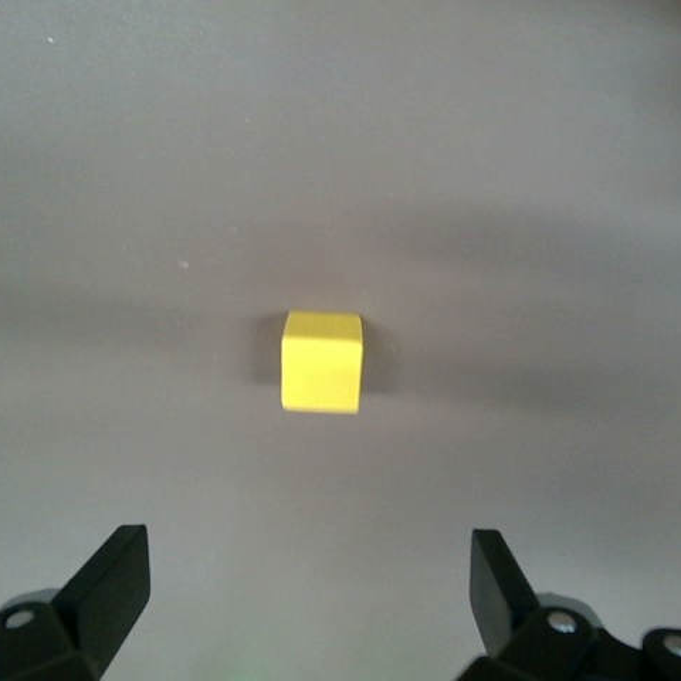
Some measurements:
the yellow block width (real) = 2.0 inches
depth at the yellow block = 13.3 inches
